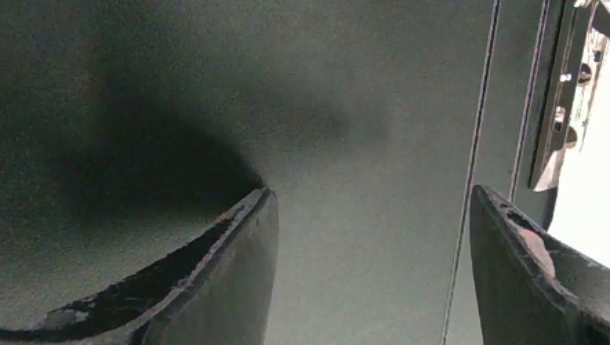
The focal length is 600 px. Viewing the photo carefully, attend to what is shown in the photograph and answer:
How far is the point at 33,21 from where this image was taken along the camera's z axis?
115 millimetres

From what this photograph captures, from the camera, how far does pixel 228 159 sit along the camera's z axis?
0.14 m

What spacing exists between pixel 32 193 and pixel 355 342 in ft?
0.35

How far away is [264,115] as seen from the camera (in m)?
0.14

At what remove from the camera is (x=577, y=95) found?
7.55 inches

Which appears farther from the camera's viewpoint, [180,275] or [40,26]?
[40,26]

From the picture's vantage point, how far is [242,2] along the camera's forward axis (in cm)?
13.0

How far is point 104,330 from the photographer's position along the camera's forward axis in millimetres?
73

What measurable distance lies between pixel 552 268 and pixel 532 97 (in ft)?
0.35

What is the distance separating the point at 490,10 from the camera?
16.3 cm

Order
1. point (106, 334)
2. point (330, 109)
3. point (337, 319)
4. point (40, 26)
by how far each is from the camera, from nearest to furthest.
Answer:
point (106, 334) < point (40, 26) < point (330, 109) < point (337, 319)

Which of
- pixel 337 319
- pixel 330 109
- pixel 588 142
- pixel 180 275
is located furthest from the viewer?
pixel 588 142

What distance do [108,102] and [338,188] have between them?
0.06 m

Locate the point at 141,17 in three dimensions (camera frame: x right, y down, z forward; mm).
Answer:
(-32, -31, 123)

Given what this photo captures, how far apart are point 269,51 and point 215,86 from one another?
0.01 m

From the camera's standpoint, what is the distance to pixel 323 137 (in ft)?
0.51

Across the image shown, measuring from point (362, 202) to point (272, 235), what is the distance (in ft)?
0.12

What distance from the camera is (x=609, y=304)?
76mm

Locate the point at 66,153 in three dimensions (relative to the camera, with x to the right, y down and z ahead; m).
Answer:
(-0.048, -0.004, 0.127)

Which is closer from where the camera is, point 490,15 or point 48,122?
point 48,122

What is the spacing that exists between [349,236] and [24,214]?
0.270 ft

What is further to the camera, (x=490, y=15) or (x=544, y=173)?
(x=544, y=173)

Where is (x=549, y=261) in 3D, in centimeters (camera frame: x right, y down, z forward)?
(4.0, 1.4, 9.3)
